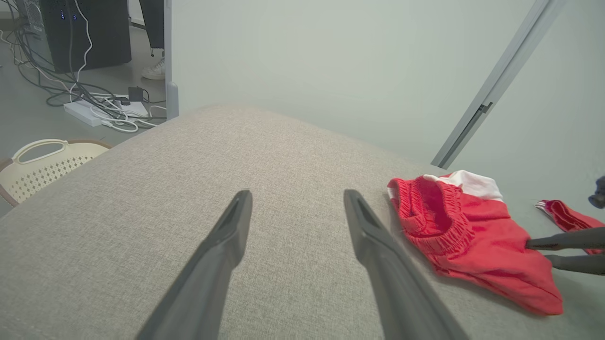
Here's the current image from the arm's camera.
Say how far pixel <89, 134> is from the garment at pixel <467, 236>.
Pixel <89, 134> and the garment at pixel <467, 236> are 123.3 cm apart.
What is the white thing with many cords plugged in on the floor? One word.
Powerstrip
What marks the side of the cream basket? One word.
Holes
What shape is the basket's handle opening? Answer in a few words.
A rounded oval
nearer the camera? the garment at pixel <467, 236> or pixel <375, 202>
Between the garment at pixel <467, 236> and pixel <375, 202>, the one closer to the camera is the garment at pixel <467, 236>.
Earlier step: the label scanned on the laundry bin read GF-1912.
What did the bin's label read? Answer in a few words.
GF-1912
